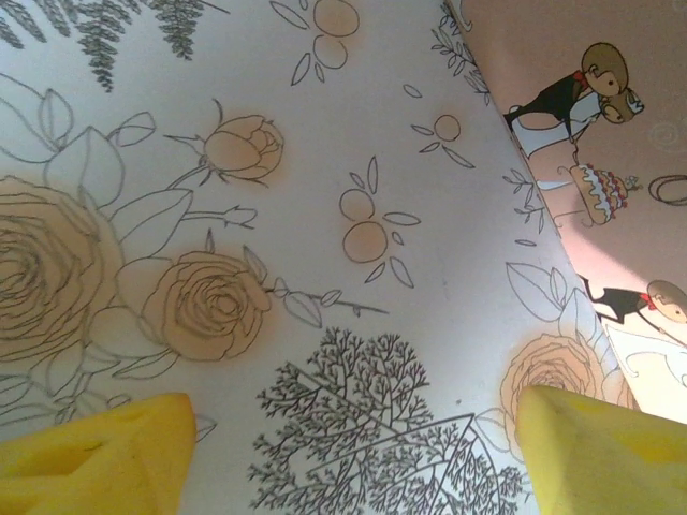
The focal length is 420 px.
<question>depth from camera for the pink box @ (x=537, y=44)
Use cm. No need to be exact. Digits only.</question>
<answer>10</answer>
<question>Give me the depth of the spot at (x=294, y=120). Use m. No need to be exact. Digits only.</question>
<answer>0.11</answer>
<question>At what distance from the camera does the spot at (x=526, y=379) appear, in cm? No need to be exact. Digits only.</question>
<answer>13</answer>
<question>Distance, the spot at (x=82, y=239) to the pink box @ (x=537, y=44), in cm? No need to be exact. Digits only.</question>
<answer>11</answer>
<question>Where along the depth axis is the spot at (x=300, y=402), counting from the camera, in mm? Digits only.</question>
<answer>106</answer>
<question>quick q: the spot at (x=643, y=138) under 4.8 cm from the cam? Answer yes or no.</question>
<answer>No.</answer>
